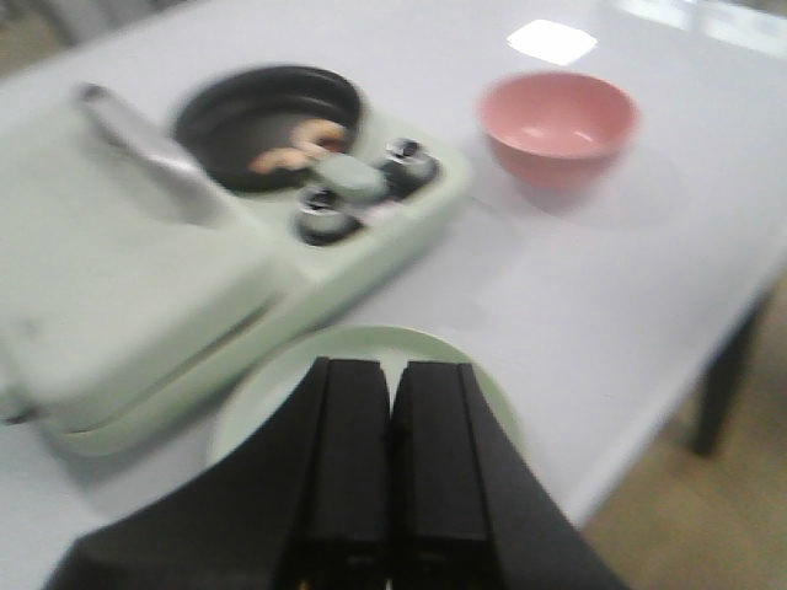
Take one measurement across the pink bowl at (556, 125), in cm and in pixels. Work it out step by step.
Actual span ≈ 12.1 cm
Edge pixels: (486, 130), (631, 130)
Span in the image = 631 - 486 = 145 px
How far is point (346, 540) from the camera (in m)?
0.070
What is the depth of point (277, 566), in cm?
6.0
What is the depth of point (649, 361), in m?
0.404
